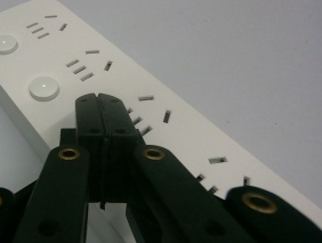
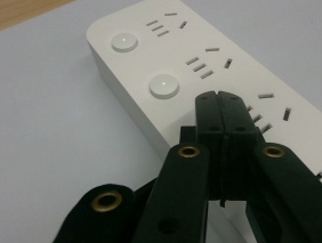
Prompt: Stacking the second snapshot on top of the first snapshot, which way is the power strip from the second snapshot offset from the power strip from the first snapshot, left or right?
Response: Right

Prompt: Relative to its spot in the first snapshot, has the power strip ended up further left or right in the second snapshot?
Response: Right

